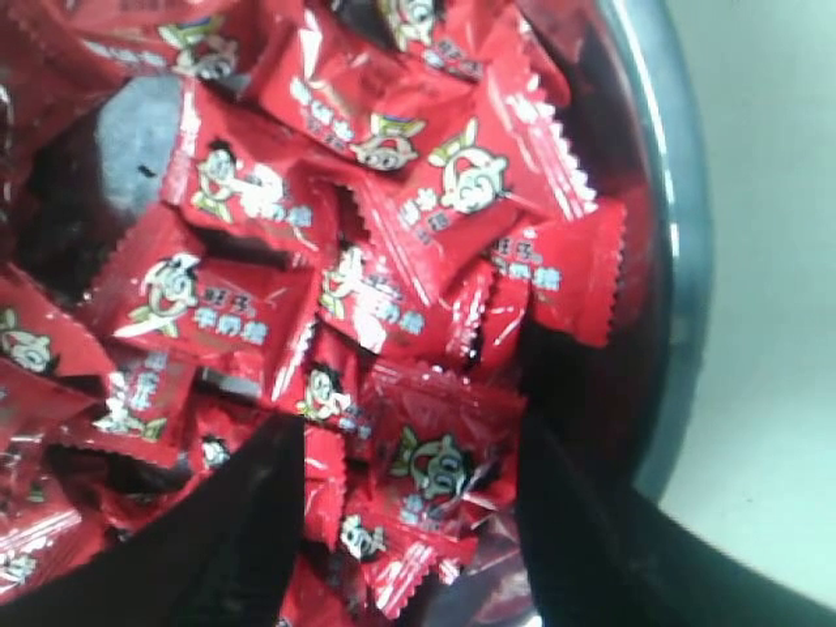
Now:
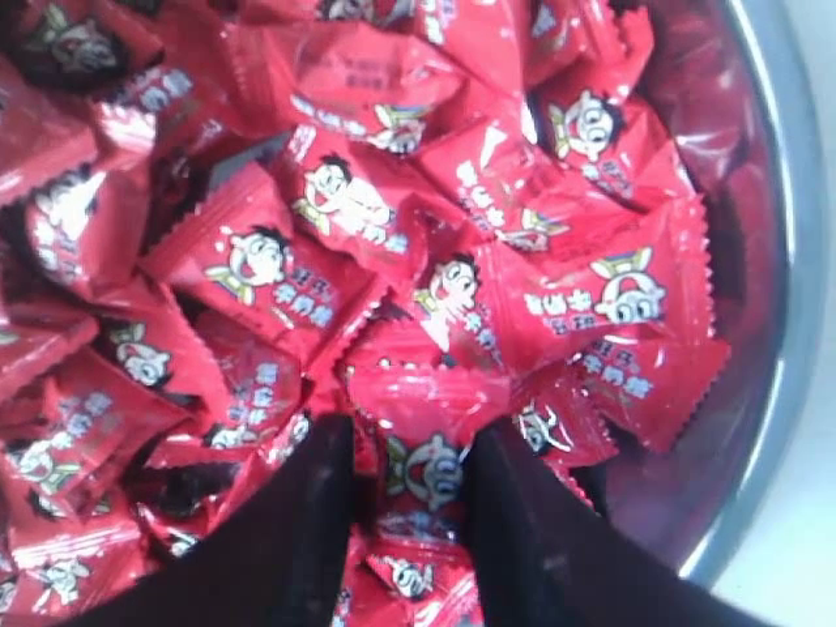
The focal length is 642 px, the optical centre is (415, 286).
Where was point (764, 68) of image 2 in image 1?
out of view
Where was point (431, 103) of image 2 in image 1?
[218, 11]
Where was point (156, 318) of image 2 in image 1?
[21, 301]
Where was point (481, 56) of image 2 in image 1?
out of view
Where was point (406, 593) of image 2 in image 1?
[357, 554]
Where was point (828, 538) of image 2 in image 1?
out of view
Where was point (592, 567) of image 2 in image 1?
on the gripper
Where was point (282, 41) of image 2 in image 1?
out of view
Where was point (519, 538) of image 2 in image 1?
on the gripper
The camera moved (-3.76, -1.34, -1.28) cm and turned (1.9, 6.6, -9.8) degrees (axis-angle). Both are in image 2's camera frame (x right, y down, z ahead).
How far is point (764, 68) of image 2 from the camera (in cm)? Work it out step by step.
Same point in image 1: out of view, so can't triangulate
Depth by eye ≈ 10.0 cm
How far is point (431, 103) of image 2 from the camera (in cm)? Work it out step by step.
Same point in image 1: (218, 11)
Lens distortion: small
Corrected for the turn = (218, 11) rotated by (-1.9, -6.6, 9.8) degrees = (188, -11)
Shift in x = 188 - 431 = -243 px
Pixels from centre = 188 - 415 = -227 px
Depth = (focal length × move right - pixels from centre × move ahead) / shift = (642 × (-3.76) - (-227) × (-1.28)) / (-243) = (-2413.92 - 290.56) / (-243) = -2704.48 / (-243) = 11.1 cm
